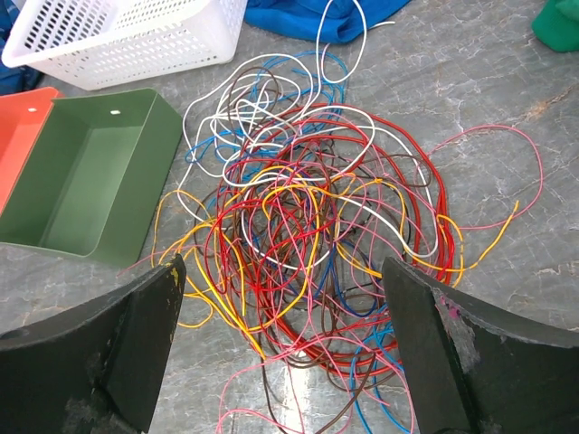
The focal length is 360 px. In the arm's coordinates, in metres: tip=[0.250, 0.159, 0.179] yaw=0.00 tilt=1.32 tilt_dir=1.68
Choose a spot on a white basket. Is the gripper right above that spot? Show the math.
White basket: at (95, 44)
Going straight down, the gripper lands at: (357, 318)
Error right in the picture ≈ -0.254 m
Error up in the picture ≈ 0.305 m
Picture right, in the arm's axes = (cos(yaw), sin(yaw)) = (cos(0.00), sin(0.00)) = (1.000, 0.000)
Picture up, in the arm's axes = (-sin(yaw), cos(yaw)) = (0.000, 1.000)
Move = error right × picture right + error up × picture up = -0.254 × (1.000, 0.000) + 0.305 × (0.000, 1.000) = (-0.254, 0.305) m
Goal = tip + move = (0.250, 0.159) + (-0.254, 0.305) = (-0.004, 0.464) m
Distance to move = √((-0.254)² + 0.305²) = 0.397 m
Lined up (within 0.02 m)? 0.397 ≥ 0.02, so no
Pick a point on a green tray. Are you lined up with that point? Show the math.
Green tray: at (89, 187)
Going straight down, the gripper lands at: (357, 318)
Error right in the picture ≈ -0.347 m
Error up in the picture ≈ 0.192 m
Picture right, in the arm's axes = (cos(yaw), sin(yaw)) = (cos(0.00), sin(0.00)) = (1.000, 0.000)
Picture up, in the arm's axes = (-sin(yaw), cos(yaw)) = (0.000, 1.000)
Move = error right × picture right + error up × picture up = -0.347 × (1.000, 0.000) + 0.192 × (0.000, 1.000) = (-0.347, 0.192) m
Goal = tip + move = (0.250, 0.159) + (-0.347, 0.192) = (-0.097, 0.351) m
Distance to move = √((-0.347)² + 0.192²) = 0.397 m
Lined up (within 0.02 m)? 0.397 ≥ 0.02, so no
